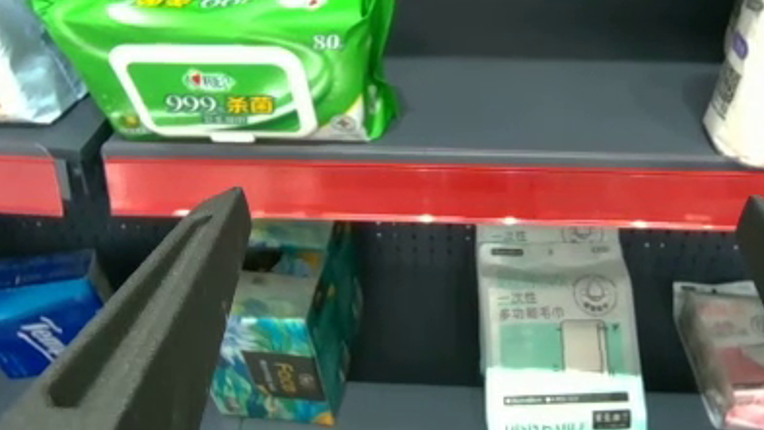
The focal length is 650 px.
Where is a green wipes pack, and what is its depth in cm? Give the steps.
Location: (224, 55)
Edge pixels: (69, 55), (382, 50)
Apparent size = √((382 - 69)² + (55 - 50)²) = 313 px
Physical size ≈ 18.1 cm
Depth = focal length · physical size / apparent size = 650 · 18.1 / 313 = 37.6 cm
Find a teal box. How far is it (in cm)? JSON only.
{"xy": [292, 320], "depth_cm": 58.1}
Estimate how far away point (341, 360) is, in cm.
70.9
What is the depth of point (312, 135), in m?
0.419
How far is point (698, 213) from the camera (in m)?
0.429
